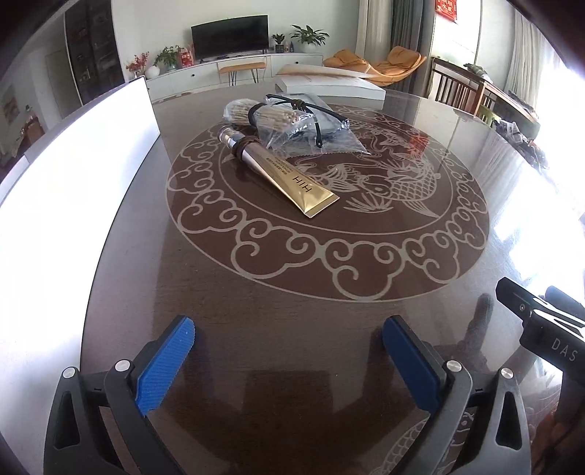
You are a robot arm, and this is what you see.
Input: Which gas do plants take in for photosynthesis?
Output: Carbon dioxide
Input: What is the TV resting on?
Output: The TV is on a long white cabinet against the back wall.
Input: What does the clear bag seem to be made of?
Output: Thin, see-through plastic
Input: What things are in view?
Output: A dark patterned tabletop, a gold and brown tube, a clear bag with a black cord, white box-like objects, a TV, plants, chairs, curtains and black gripper fingers with blue tips are in view.
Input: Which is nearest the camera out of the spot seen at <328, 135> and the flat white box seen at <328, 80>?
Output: The spot seen at <328, 135>, I think.
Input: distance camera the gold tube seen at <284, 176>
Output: I'd say 16.8 centimeters.
